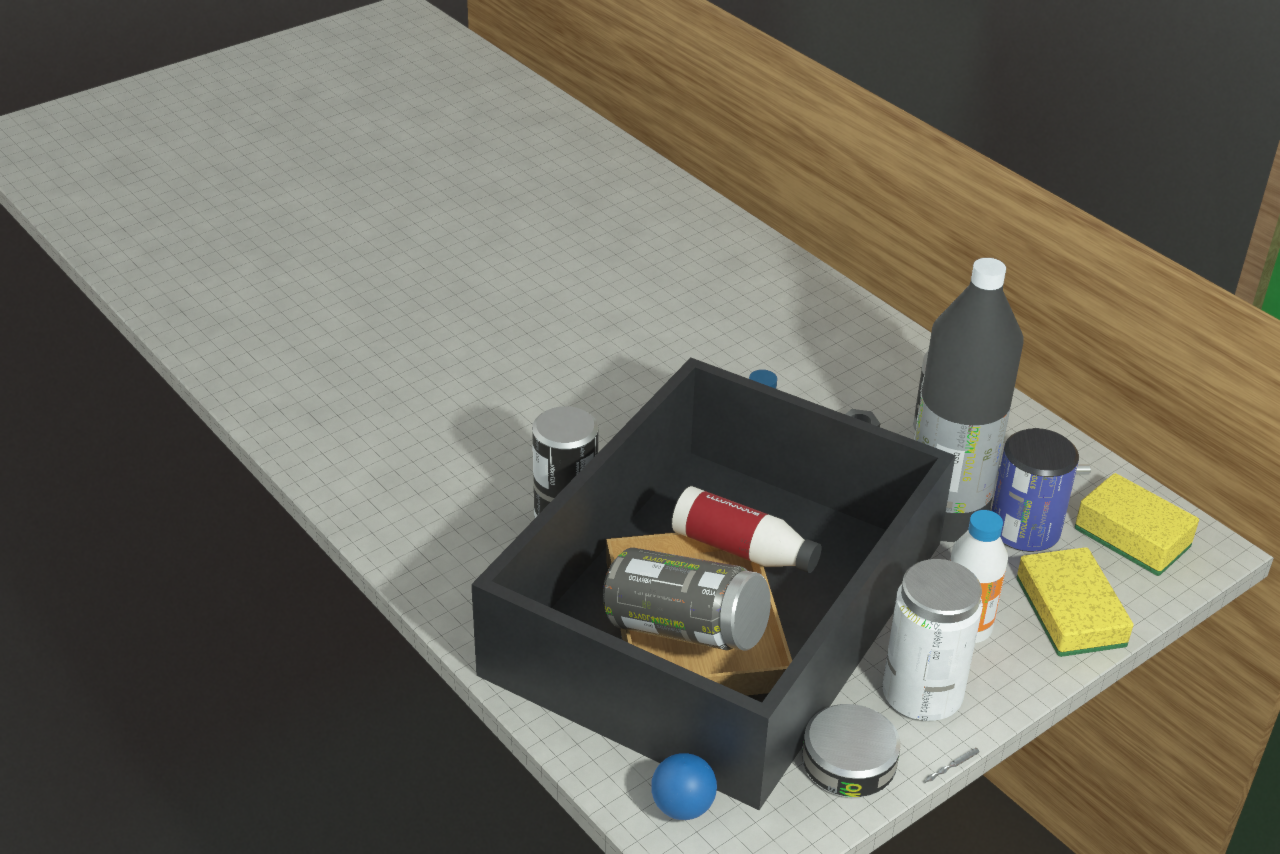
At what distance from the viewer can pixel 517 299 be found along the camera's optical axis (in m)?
2.101

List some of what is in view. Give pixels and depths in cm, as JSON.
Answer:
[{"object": "sponge", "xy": [1074, 602], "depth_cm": 167.3}, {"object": "jar", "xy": [686, 599], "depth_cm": 154.0}]

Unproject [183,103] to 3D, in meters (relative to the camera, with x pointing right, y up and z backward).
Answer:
(-0.648, 0.459, -2.457)

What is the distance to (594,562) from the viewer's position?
1.744 m

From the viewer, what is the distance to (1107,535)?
1772 mm

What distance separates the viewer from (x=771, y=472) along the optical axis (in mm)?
1831

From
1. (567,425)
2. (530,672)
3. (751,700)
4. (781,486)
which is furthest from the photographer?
(781,486)

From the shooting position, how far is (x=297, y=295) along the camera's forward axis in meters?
2.098

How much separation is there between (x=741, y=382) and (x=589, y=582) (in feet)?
0.859

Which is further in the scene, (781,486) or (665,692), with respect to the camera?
(781,486)

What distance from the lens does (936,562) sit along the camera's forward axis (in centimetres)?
155.1

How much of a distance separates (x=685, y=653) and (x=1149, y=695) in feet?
2.658

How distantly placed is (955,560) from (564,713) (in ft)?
1.288

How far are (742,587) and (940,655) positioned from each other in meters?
0.186

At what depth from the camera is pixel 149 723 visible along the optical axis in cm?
257.0

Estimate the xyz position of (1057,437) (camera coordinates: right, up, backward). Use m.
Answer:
(0.421, -0.011, -1.744)

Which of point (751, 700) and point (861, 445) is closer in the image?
point (751, 700)

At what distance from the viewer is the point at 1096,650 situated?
166.4 centimetres
